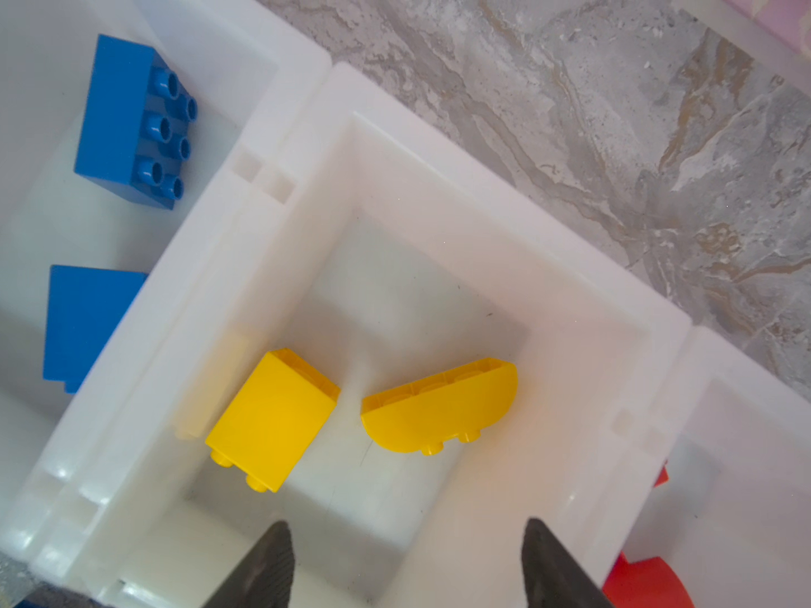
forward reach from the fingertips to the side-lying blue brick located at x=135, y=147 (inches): 3.3
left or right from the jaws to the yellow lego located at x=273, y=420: left
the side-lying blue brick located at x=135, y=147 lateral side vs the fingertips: left
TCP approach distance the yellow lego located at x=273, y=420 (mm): 47
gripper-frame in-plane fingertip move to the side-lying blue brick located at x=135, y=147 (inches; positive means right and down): (-3.8, -3.2)
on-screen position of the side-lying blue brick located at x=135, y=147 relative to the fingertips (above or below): above
